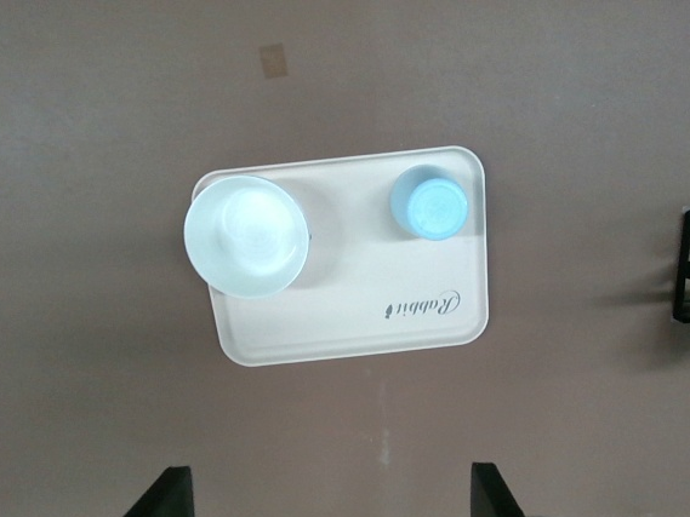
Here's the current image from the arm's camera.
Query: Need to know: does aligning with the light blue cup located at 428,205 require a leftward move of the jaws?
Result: no
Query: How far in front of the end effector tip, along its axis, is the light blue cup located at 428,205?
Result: about 10.5 inches
